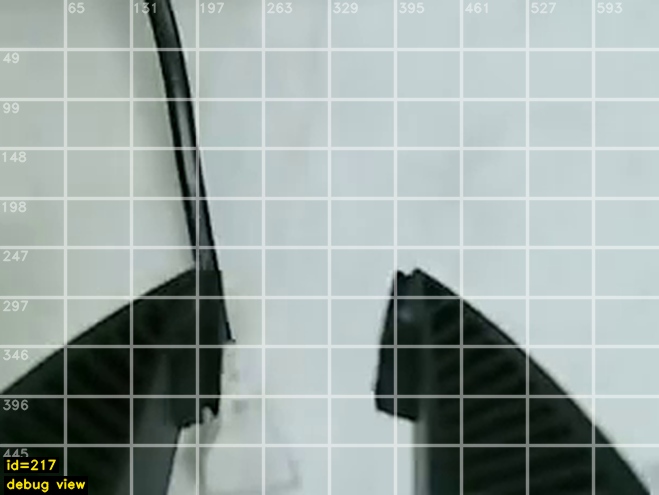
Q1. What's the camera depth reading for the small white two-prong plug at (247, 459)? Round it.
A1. 0.23m

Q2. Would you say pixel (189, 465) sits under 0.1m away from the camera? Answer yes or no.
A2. no

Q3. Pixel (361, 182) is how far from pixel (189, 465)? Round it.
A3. 0.08m

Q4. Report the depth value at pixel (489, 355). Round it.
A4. 0.11m

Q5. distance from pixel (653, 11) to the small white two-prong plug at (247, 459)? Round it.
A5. 0.13m

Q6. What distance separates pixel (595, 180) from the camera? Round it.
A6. 0.22m

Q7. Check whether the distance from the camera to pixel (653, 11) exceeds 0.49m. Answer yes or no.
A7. no

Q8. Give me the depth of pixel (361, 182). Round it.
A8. 0.22m

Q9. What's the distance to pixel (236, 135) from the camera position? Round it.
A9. 0.21m

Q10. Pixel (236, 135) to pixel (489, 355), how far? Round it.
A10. 0.11m

